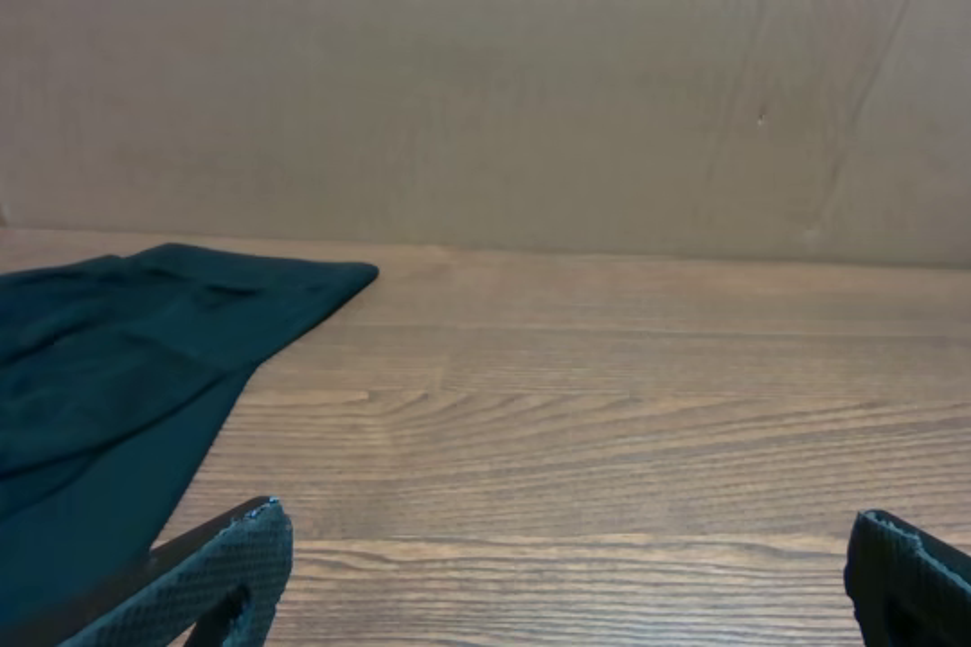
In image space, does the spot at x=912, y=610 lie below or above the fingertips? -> below
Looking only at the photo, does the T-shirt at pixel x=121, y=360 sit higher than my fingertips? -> yes
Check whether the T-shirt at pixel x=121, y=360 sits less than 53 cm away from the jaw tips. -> yes
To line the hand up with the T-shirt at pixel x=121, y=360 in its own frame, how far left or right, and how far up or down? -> 29.3 cm left; 11.2 cm down
